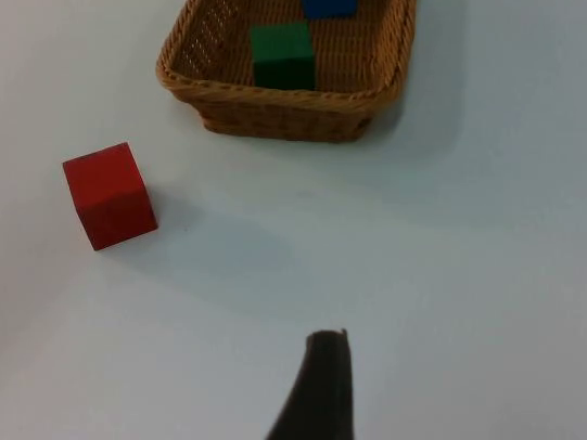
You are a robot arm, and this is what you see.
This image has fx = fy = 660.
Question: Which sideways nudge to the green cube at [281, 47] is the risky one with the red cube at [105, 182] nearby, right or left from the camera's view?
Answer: left

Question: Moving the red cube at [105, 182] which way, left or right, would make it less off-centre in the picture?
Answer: right

